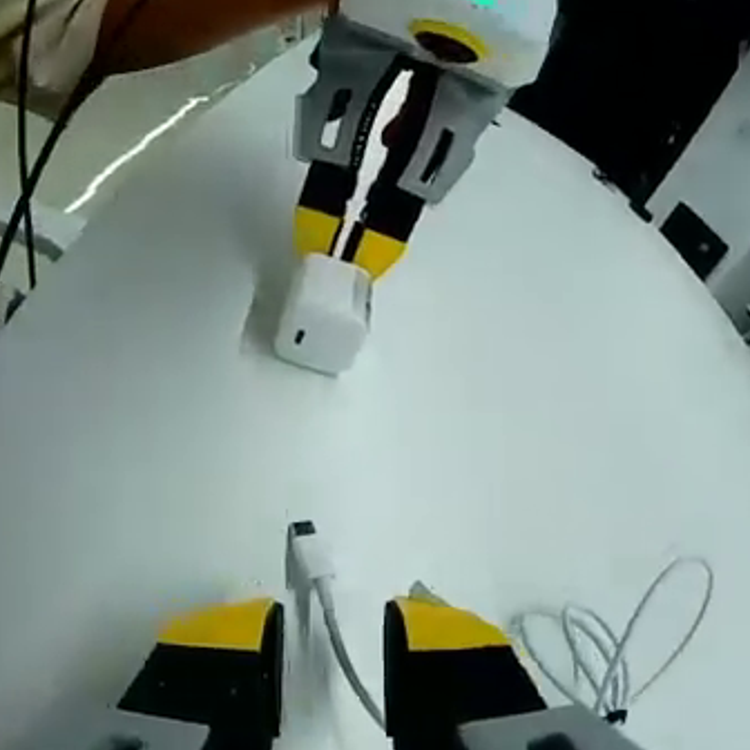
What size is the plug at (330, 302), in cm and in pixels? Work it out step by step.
Physical size ≈ 4.9 cm
Edge pixels: (309, 366), (344, 262)
Apparent size = √((344 - 309)² + (366 - 262)²) = 110 px
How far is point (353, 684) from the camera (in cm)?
11.3
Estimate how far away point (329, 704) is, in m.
0.117
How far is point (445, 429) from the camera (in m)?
0.215
